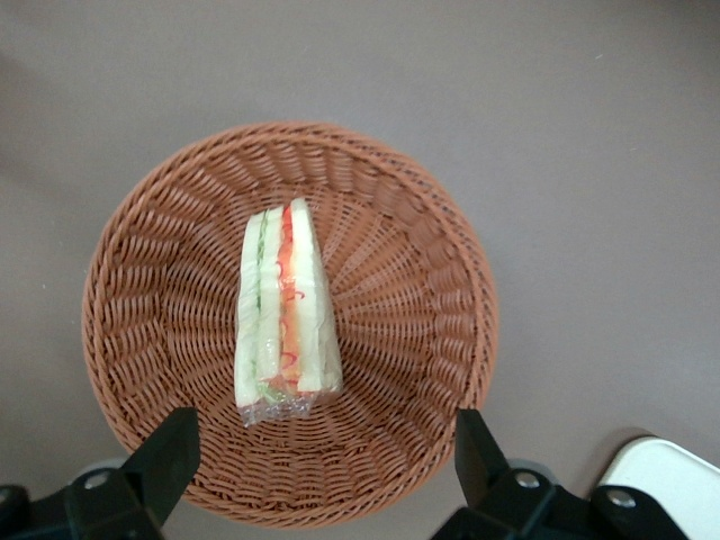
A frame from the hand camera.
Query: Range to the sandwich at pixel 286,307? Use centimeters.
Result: 26.1 cm
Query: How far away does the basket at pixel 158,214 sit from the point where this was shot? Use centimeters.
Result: 31.0 cm
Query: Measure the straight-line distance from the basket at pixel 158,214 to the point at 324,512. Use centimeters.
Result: 24.8 cm
